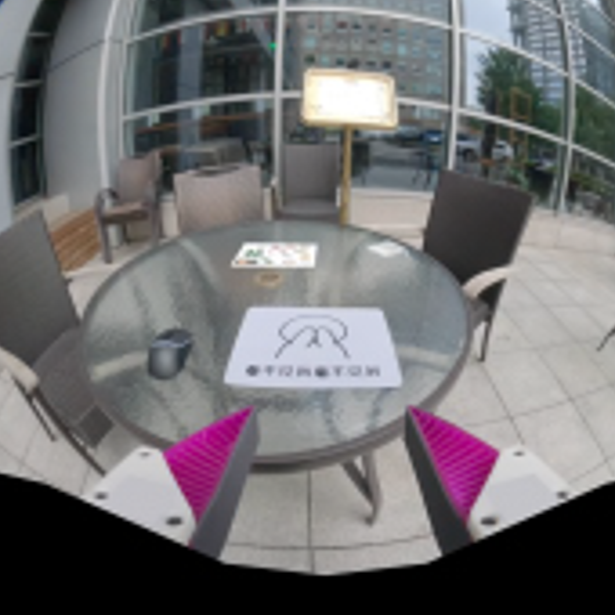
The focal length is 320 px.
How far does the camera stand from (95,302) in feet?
2.123

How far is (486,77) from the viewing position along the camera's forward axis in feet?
7.280

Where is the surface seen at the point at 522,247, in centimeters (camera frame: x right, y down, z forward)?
(250.6, -66.7, 302.8)

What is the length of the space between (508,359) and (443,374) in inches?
56.56

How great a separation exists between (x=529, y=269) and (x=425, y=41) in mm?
2541

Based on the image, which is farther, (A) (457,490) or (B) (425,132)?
(B) (425,132)

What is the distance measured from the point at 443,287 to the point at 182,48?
11.600 feet

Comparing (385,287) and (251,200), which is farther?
(251,200)

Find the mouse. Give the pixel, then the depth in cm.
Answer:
(168, 356), 46.4 cm

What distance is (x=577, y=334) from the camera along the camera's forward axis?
1.646 metres

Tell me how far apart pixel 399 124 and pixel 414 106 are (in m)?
0.257

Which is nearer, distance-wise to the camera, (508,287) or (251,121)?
(508,287)

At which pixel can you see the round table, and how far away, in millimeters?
(410,291), 682 millimeters

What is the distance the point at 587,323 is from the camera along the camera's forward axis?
1.726m

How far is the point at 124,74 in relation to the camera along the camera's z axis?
2.265m

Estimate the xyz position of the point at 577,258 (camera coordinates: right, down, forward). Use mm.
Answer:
(3326, -548, 2803)

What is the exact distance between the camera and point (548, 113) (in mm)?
2291

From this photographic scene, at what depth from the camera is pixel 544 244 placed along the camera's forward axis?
308.3 centimetres

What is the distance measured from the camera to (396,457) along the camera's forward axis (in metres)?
1.100

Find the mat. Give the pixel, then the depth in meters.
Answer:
(312, 341), 0.537 meters
